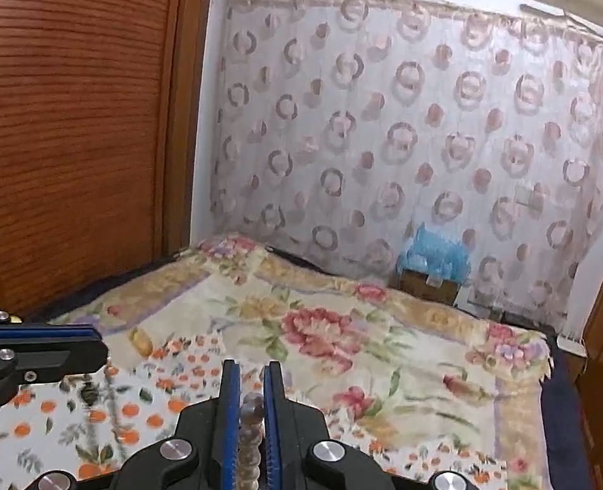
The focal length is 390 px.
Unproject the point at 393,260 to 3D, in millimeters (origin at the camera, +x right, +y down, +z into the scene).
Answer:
(510, 79, 2127)

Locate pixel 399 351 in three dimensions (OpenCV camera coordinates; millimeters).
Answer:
(298, 312, 1117)

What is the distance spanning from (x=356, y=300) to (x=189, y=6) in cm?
175.9

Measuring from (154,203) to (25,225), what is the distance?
0.55m

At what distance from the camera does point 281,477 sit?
7.1 centimetres

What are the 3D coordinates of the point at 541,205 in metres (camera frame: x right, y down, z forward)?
(1.235, -0.222, 1.722)

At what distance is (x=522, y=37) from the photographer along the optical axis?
60.78 inches

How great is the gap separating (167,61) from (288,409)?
137.0cm

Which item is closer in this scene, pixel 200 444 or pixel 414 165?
pixel 200 444

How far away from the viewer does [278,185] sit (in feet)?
7.37

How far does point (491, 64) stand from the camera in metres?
1.66

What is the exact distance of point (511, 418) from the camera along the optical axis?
0.87m

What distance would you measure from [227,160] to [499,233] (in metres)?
1.61

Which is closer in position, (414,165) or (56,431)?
(56,431)

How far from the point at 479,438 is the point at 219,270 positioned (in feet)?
3.28

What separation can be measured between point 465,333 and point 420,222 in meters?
0.90

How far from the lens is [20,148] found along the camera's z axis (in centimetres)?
77.1

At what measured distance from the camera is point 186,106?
2.05 m

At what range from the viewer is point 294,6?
191.2 cm

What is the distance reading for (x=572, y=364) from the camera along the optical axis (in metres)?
1.63

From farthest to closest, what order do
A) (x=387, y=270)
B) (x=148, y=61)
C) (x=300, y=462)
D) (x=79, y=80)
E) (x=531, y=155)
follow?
(x=387, y=270), (x=531, y=155), (x=148, y=61), (x=79, y=80), (x=300, y=462)

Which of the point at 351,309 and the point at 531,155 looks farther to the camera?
the point at 531,155

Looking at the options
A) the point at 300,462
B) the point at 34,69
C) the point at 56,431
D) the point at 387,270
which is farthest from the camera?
the point at 387,270
